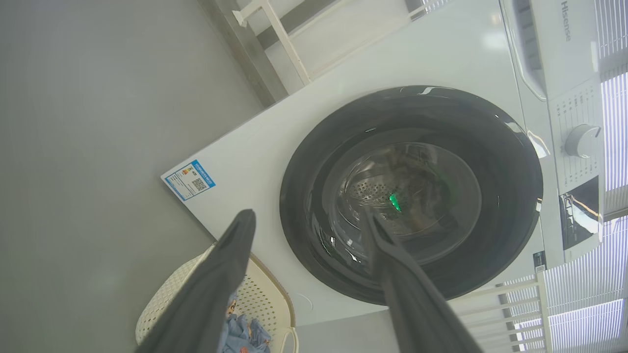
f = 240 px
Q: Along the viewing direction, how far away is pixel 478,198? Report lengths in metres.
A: The depth is 0.456 m.
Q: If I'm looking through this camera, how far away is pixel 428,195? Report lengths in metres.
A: 0.506 m.
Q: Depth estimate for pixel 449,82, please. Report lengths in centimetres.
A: 37.5 cm or so.
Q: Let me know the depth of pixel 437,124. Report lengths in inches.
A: Depth: 15.4 in.
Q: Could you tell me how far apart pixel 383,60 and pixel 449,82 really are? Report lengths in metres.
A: ~0.111 m
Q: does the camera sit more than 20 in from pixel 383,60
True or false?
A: False
